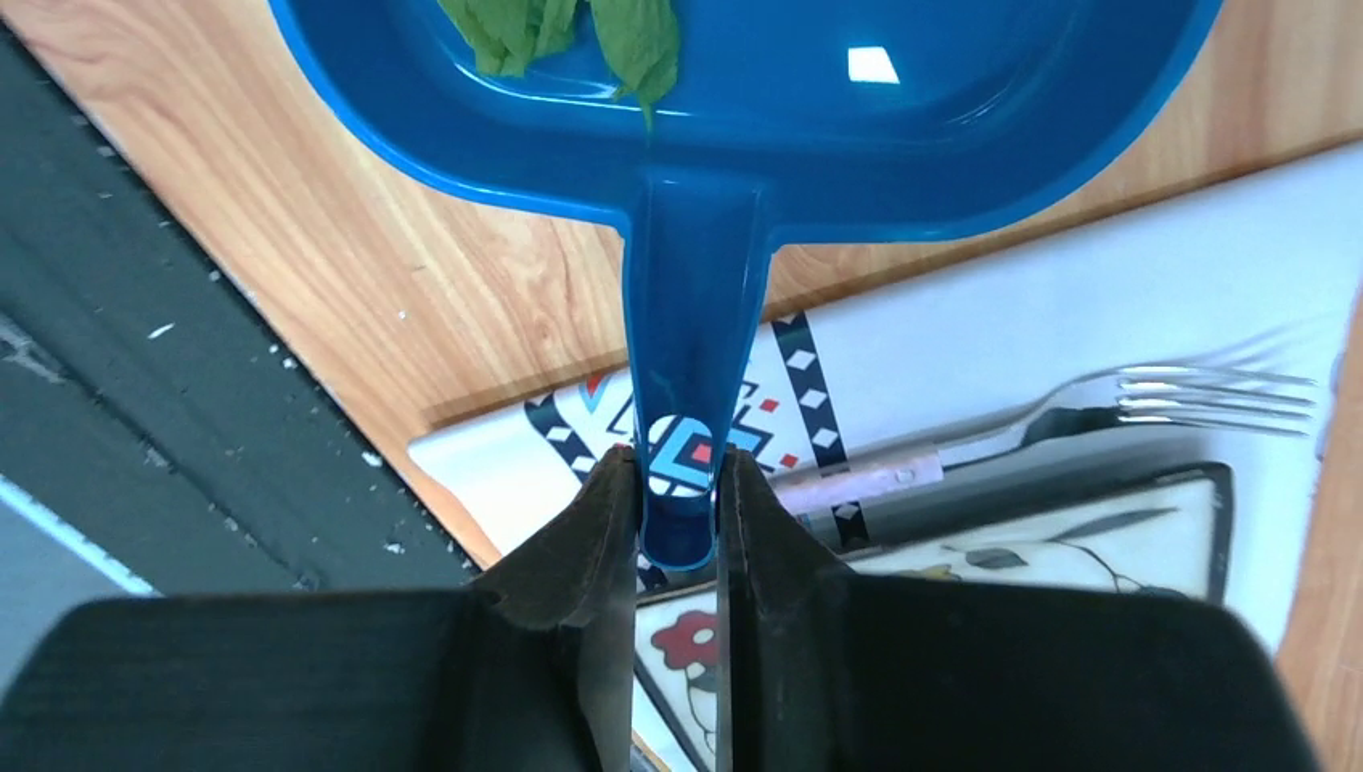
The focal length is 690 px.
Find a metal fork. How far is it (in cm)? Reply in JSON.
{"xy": [1166, 394], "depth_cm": 21.4}
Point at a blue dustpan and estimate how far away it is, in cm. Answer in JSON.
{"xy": [873, 119], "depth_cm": 10.9}
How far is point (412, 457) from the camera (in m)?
0.217
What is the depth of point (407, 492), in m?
0.245
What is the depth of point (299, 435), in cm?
22.7
